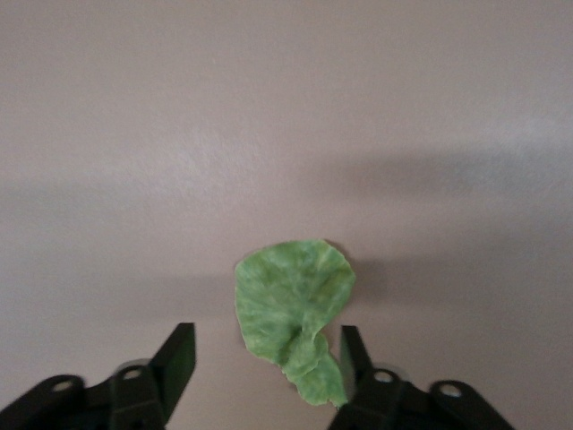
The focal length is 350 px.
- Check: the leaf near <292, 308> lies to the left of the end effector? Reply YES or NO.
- NO.
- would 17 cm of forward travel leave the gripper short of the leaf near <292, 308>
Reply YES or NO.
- NO.
